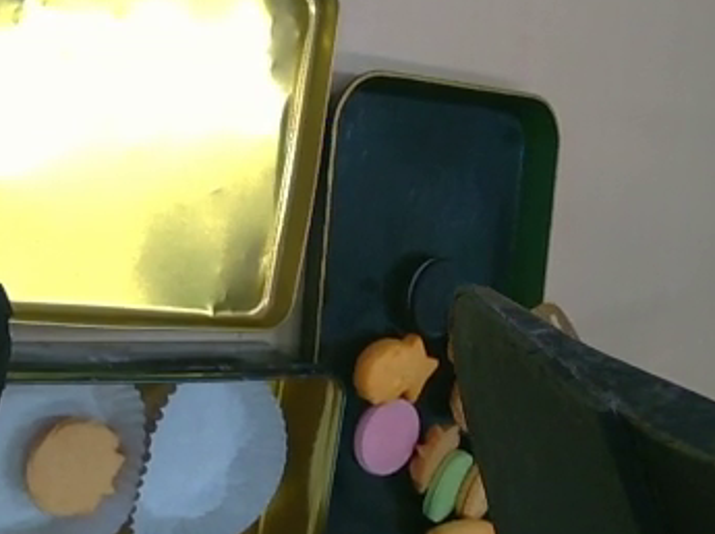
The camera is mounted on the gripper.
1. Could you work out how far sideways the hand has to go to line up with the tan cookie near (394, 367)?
7.9 cm to the right, approximately.
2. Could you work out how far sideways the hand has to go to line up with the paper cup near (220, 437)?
1.3 cm to the left, approximately.
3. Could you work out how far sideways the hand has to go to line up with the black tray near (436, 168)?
10.7 cm to the right, approximately.
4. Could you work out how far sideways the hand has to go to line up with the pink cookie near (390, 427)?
7.9 cm to the right, approximately.
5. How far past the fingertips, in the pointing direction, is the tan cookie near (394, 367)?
13.0 cm ahead.
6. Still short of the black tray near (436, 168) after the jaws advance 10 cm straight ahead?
yes
